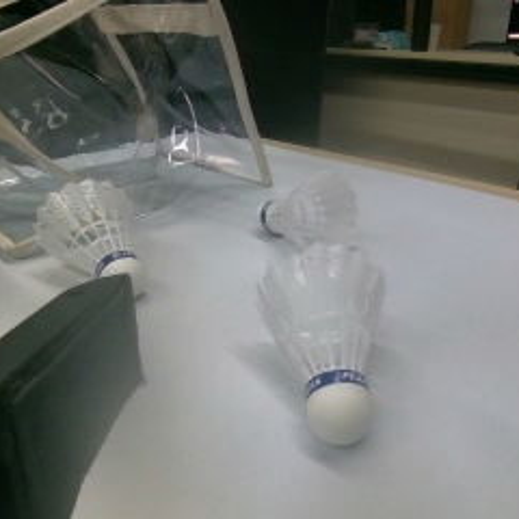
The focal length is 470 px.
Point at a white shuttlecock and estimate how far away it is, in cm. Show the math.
Position in the image: (318, 290)
Edge pixels: (307, 422), (326, 245)
Span in the image = sqrt((326 - 307)^2 + (422 - 245)^2) = 178 px
Real span: about 7.5 cm
Distance from the camera = focal length * real span / span in the image = 470 * 7.5 / 178 = 19.8 cm
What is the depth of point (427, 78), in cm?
162.1
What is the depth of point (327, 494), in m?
0.163
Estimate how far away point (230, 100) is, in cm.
41.8
